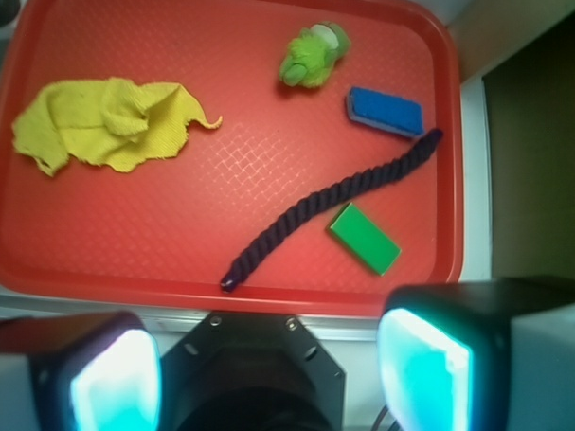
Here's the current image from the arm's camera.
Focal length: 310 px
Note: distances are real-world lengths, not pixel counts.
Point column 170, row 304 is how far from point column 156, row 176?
My estimate is 4.1 inches.
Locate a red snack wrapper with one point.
I can't find the red snack wrapper in this picture.
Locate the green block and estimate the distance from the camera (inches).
column 364, row 240, 10.5 inches
